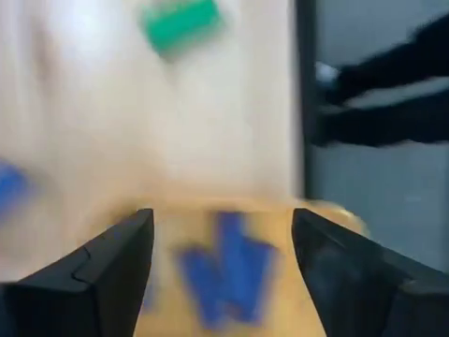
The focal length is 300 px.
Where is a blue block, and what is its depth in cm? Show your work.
Position in the image: (197, 265)
Edges: (191, 293), (220, 283)
Size in pixels = √((220 − 191)² + (293 − 283)²) = 31 px
Actual size ≈ 2.7 cm
Distance = focal length × actual size / size in pixels = 300 × 2.7 / 31 = 26.1 cm
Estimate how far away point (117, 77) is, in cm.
24.5
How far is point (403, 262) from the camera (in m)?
0.07
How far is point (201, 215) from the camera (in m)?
0.27
